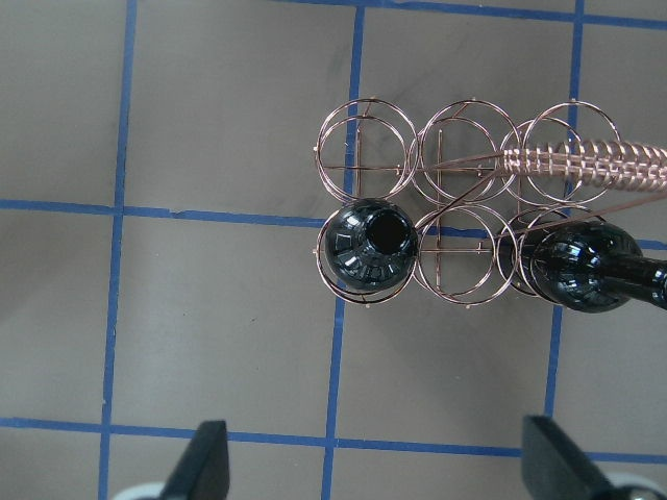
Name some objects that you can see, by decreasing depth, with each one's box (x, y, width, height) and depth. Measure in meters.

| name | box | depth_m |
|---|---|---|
| dark glass bottle | [520, 221, 147, 91] | 0.351 |
| dark glass bottle | [324, 199, 94, 94] | 0.266 |

